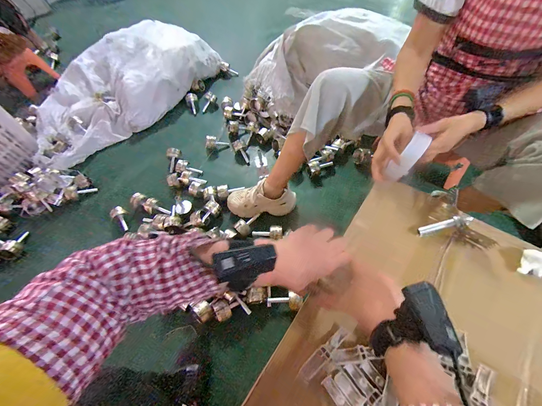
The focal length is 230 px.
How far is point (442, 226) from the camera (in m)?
0.44
